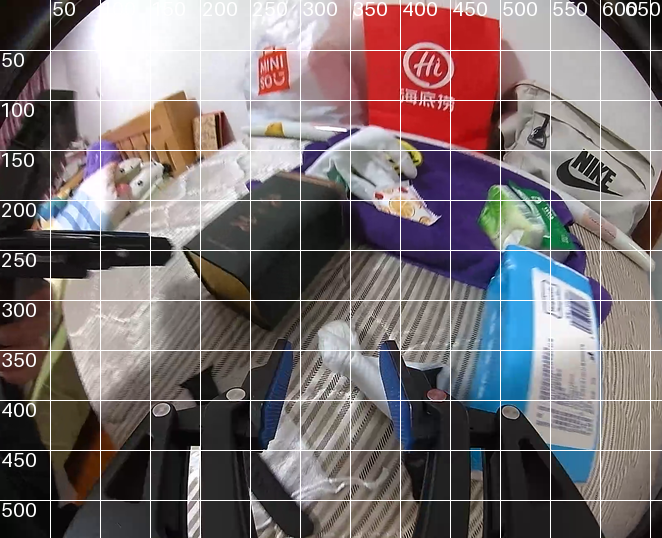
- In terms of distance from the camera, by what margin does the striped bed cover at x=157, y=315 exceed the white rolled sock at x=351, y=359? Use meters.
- approximately 0.050m
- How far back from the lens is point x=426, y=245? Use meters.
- approximately 0.202m
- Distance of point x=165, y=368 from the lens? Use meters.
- approximately 0.168m
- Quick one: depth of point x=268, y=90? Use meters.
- approximately 0.374m
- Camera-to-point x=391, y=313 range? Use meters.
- approximately 0.194m
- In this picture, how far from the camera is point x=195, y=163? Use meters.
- approximately 0.802m
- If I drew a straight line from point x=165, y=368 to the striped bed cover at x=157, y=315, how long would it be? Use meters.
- approximately 0.061m
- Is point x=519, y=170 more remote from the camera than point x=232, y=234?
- yes
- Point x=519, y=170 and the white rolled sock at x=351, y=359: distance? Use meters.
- approximately 0.365m
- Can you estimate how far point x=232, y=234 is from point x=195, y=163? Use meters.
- approximately 0.902m
